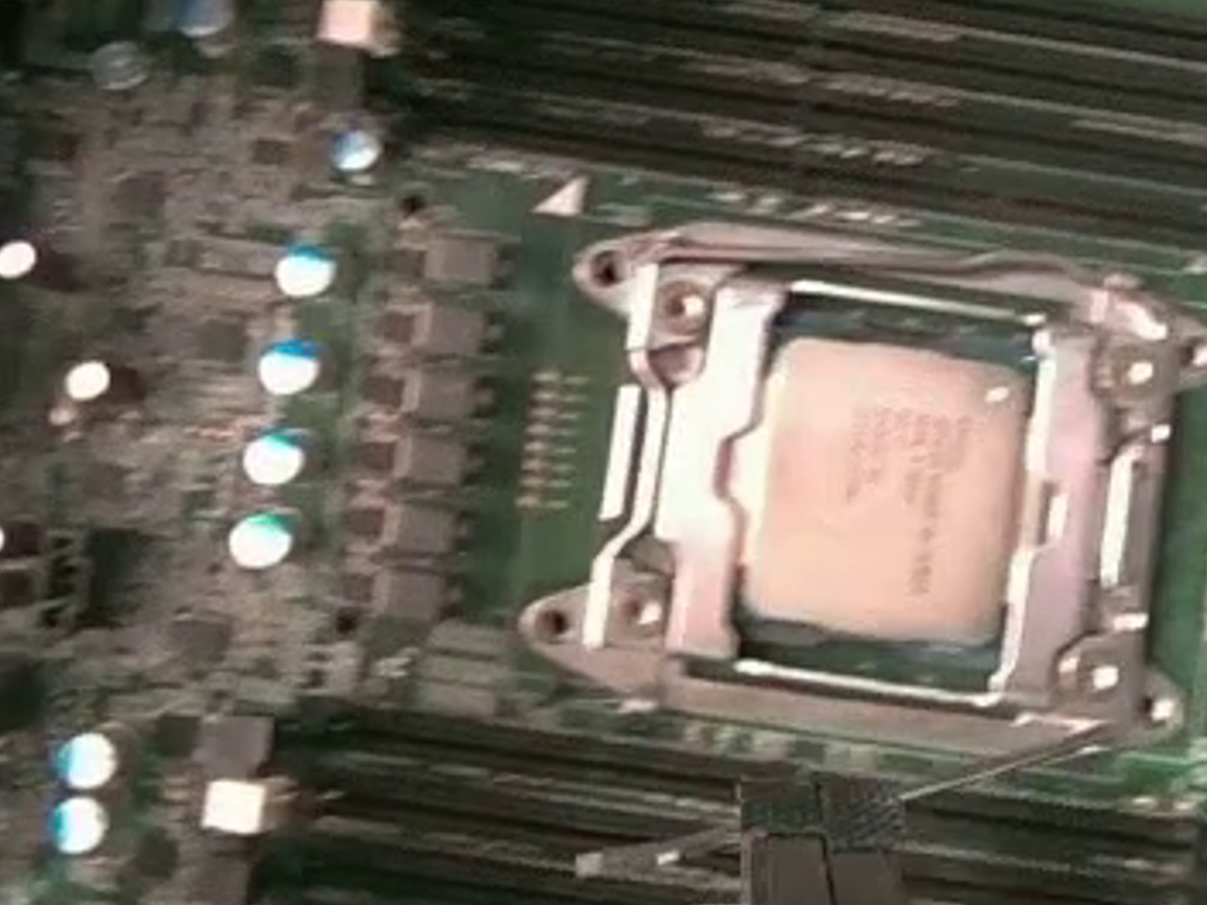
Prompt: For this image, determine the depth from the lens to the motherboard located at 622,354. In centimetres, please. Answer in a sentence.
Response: The range from the camera to the motherboard located at 622,354 is 21.8 cm.

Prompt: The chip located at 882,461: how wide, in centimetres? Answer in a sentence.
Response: The width across the chip located at 882,461 works out to 4.4 cm.

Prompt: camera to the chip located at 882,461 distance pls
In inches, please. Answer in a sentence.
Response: From the viewpoint of this photo, the chip located at 882,461 is 8.2 in away.

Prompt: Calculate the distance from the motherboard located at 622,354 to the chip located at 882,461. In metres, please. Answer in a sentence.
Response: Between the motherboard located at 622,354 and the chip located at 882,461, the distance is 0.045 m.

